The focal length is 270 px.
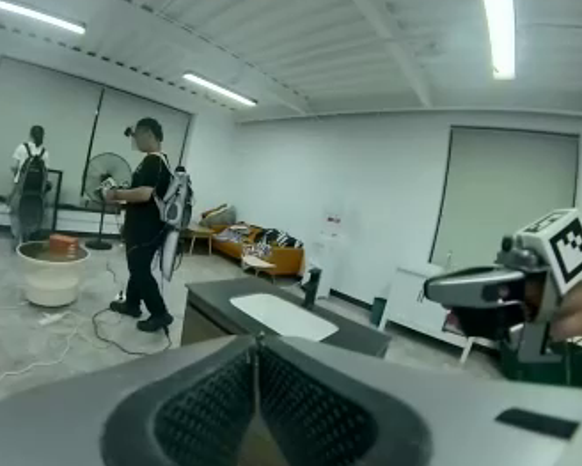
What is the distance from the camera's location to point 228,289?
1284 millimetres

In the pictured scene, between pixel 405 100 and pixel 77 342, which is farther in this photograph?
pixel 405 100

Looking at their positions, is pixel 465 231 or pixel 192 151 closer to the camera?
pixel 465 231

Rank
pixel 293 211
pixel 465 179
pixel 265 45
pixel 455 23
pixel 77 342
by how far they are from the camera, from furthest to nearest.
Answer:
1. pixel 293 211
2. pixel 465 179
3. pixel 265 45
4. pixel 455 23
5. pixel 77 342

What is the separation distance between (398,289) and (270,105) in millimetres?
3769

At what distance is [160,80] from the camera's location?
12.772ft

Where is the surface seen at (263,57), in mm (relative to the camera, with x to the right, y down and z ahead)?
(-295, -2148, 2829)

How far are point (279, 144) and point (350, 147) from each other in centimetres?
140.0

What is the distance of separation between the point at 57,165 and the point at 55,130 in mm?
581

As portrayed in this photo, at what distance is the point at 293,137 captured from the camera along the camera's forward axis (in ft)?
14.585

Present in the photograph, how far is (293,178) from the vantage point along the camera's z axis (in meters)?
4.442

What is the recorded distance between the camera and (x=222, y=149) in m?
5.186

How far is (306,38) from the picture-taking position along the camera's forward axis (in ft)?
7.619

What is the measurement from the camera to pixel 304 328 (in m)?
1.102

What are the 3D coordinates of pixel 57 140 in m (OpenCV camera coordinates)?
(-3.680, -1.375, 3.111)

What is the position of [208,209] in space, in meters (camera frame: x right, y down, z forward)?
(-1.666, -0.451, 5.214)

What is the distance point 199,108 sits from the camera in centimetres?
463.3

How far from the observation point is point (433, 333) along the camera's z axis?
2.683 meters

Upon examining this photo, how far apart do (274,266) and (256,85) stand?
7.897ft

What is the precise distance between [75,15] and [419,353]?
5.336 m

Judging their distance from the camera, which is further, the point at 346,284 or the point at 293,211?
the point at 293,211

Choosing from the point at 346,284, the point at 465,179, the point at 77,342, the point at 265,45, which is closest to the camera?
the point at 77,342

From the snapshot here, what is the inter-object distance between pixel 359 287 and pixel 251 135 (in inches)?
137.12
